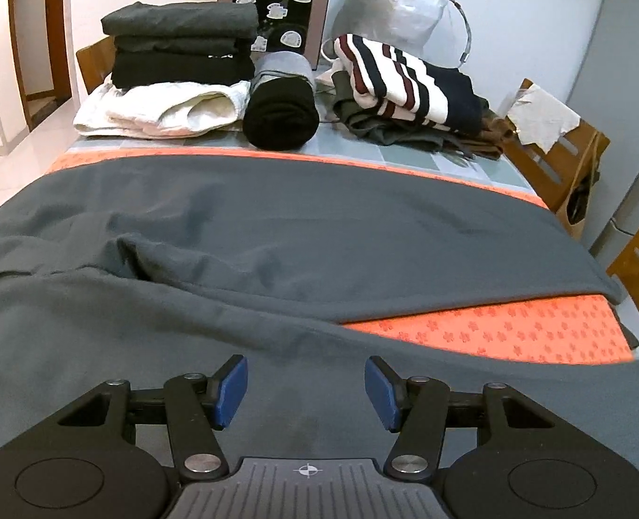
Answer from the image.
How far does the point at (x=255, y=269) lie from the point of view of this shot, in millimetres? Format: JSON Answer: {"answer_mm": 289}
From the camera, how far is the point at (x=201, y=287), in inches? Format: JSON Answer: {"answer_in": 9.9}
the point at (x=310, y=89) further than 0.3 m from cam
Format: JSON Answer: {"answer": true}
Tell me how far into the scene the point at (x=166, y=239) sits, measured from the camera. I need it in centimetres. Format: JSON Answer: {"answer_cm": 29.4}
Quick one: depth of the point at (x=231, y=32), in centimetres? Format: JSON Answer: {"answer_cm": 45.0}
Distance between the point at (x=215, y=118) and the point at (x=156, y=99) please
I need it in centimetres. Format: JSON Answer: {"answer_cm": 10.1}
